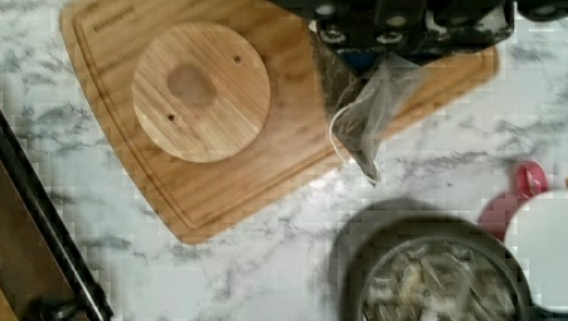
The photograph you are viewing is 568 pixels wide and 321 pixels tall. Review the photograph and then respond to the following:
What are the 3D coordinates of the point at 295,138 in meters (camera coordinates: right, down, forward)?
(0.012, -0.024, 0.500)

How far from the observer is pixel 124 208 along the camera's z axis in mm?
526

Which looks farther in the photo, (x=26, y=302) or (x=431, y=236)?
(x=26, y=302)

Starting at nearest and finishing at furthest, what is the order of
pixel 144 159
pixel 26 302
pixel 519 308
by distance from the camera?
pixel 519 308, pixel 26 302, pixel 144 159

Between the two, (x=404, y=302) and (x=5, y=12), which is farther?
(x=5, y=12)

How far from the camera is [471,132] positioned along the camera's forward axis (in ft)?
1.674

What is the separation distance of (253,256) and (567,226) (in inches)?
12.46

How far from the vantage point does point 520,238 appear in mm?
428

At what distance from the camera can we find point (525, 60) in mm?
506

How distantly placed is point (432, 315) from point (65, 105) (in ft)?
1.439

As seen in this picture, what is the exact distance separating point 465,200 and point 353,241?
15.8cm

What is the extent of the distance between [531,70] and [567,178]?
126 millimetres

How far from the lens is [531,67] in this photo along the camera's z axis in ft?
1.662

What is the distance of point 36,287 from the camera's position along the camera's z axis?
45.8 cm

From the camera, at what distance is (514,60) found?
50.6 cm

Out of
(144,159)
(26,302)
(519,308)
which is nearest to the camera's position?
(519,308)

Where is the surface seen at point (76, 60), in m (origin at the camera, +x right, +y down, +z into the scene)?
(-0.228, -0.110, 0.513)

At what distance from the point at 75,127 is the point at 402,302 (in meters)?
0.395

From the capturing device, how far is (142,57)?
0.477 meters

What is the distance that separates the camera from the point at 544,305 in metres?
0.427

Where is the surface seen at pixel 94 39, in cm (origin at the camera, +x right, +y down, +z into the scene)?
(-20.7, -13.3, 50.9)

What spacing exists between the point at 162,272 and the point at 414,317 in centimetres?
29.0
